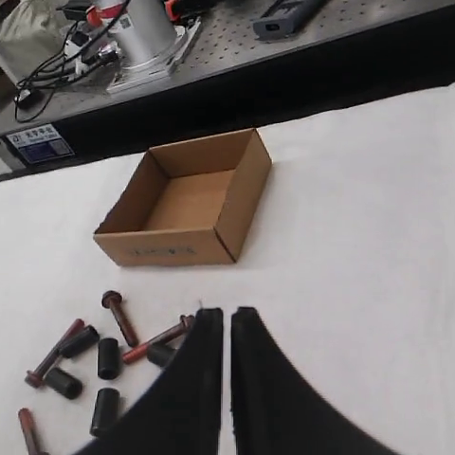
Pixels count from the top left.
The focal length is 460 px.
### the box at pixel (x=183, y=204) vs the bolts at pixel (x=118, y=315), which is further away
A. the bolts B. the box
B

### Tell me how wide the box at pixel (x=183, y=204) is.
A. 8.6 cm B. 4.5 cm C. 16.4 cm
C

